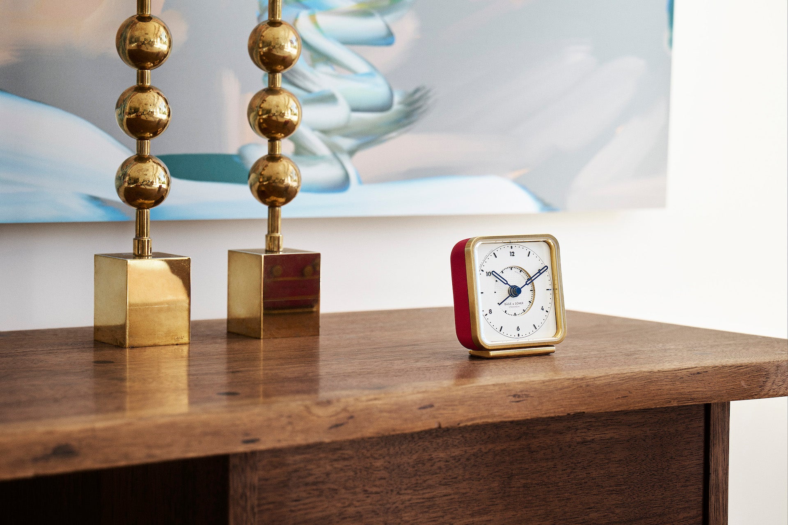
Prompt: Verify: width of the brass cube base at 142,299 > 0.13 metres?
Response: No.

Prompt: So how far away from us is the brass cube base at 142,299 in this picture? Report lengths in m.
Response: The camera is 0.92 metres from the brass cube base at 142,299.

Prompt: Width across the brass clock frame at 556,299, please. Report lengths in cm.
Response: I'd estimate 7 centimetres.

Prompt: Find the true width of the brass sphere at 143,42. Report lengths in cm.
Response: I'd estimate 4 centimetres.

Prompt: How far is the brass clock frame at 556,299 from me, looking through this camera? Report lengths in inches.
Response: Roughly 37 inches.

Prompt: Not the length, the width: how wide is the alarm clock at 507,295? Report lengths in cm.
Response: 8 centimetres wide.

